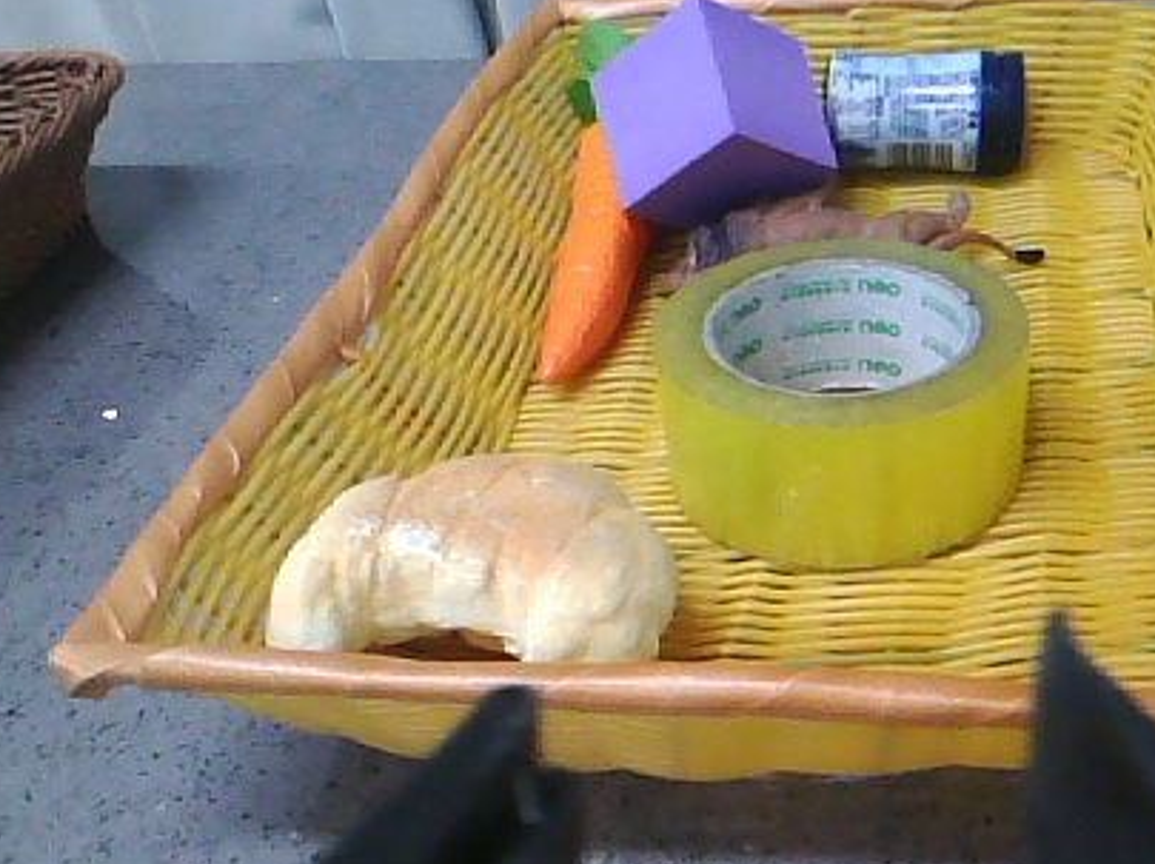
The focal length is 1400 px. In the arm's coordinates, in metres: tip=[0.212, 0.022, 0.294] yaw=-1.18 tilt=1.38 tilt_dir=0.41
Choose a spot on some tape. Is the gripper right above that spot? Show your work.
Tape: at (894, 412)
Where the gripper would land: below the image
Gap right in the image ≈ 0.018 m
Gap up in the image ≈ 0.232 m
Image right, in the arm's axes = (cos(yaw), sin(yaw)) = (cos(-1.18), sin(-1.18)) = (0.381, -0.925)
Image up, in the arm's axes = (-sin(yaw), cos(yaw)) = (0.925, 0.381)
Move = gap right × image right + gap up × image up = 0.018 × (0.381, -0.925) + 0.232 × (0.925, 0.381) = (0.221, 0.072) m
New position = tip + move = (0.212, 0.022) + (0.221, 0.072) = (0.433, 0.094) m
Length of the move = √(0.221² + 0.072²) = 0.232 m
Lined up (within 0.02 m)? 0.232 ≥ 0.02, so no
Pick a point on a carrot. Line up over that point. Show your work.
Carrot: at (608, 240)
Where the gripper would land: below the image
Gap right in the image ≈ -0.075 m
Gap up in the image ≈ 0.378 m
Image right, in the arm's axes = (cos(yaw), sin(yaw)) = (cos(-1.18), sin(-1.18)) = (0.381, -0.925)
Image up, in the arm's axes = (-sin(yaw), cos(yaw)) = (0.925, 0.381)
Move = gap right × image right + gap up × image up = -0.075 × (0.381, -0.925) + 0.378 × (0.925, 0.381) = (0.321, 0.213) m
New position = tip + move = (0.212, 0.022) + (0.321, 0.213) = (0.533, 0.235) m
Length of the move = √(0.321² + 0.213²) = 0.385 m
Lined up before the move (within 0.02 m)? 0.385 ≥ 0.02, so no
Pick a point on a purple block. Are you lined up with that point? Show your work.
Purple block: at (708, 104)
Where the gripper would land: below the image
Gap right in the image ≈ -0.033 m
Gap up in the image ≈ 0.388 m
Image right, in the arm's axes = (cos(yaw), sin(yaw)) = (cos(-1.18), sin(-1.18)) = (0.381, -0.925)
Image up, in the arm's axes = (-sin(yaw), cos(yaw)) = (0.925, 0.381)
Move = gap right × image right + gap up × image up = -0.033 × (0.381, -0.925) + 0.388 × (0.925, 0.381) = (0.346, 0.178) m
New position = tip + move = (0.212, 0.022) + (0.346, 0.178) = (0.558, 0.200) m
Length of the move = √(0.346² + 0.178²) = 0.389 m
Lined up (within 0.02 m)? 0.389 ≥ 0.02, so no
